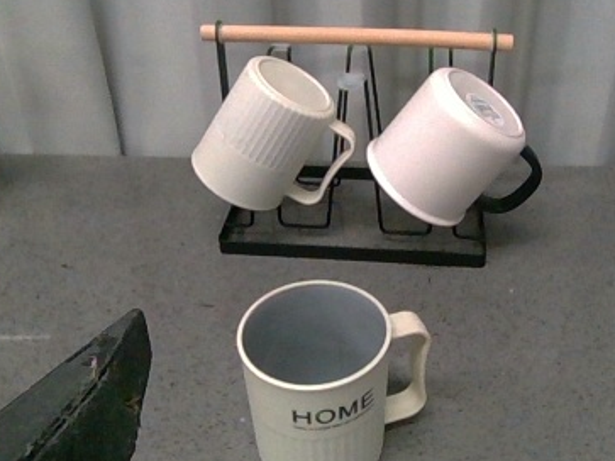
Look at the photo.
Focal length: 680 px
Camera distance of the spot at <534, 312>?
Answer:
51 centimeters.
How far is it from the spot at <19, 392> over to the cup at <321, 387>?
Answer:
24 centimeters.
